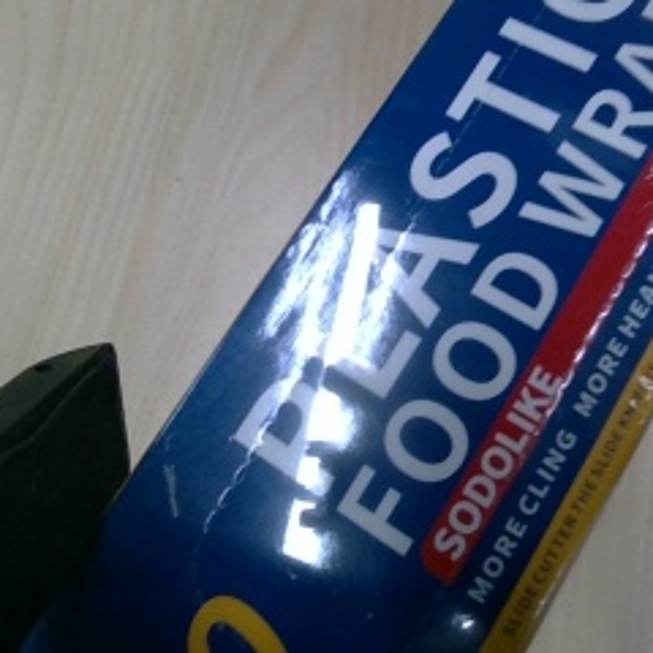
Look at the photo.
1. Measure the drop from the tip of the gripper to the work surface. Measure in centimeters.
The tips are 10.0 centimetres up.
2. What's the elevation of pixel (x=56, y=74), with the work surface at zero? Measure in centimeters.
It's 0.0 centimetres up.
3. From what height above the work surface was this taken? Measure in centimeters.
The camera is at 21.4 centimetres.
